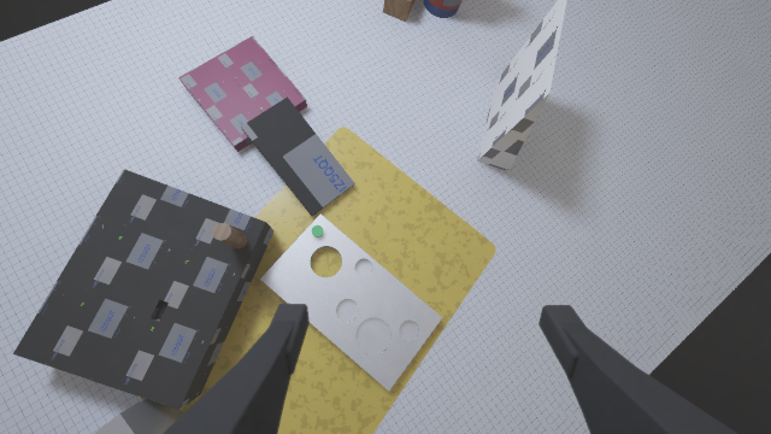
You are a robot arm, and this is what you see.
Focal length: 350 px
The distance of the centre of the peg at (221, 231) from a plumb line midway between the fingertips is 14 cm.
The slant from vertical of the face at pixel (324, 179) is 81°.
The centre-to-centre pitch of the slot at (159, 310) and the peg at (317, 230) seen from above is 17 cm.
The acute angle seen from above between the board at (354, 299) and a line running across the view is 40°.
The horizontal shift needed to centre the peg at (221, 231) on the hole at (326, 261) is 9 cm.
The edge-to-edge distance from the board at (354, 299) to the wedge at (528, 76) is 19 cm.
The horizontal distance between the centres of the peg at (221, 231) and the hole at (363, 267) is 13 cm.
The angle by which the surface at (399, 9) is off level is 90°.
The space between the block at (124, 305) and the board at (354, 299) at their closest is 1 cm.
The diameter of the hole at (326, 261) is 4 cm.
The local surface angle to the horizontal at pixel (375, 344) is 0°.
